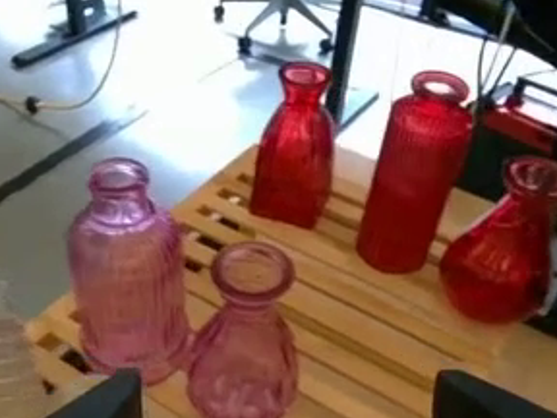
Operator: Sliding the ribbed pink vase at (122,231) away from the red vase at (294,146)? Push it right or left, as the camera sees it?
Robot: left
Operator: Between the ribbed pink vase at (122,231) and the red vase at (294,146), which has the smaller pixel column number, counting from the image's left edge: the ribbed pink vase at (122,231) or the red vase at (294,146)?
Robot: the ribbed pink vase
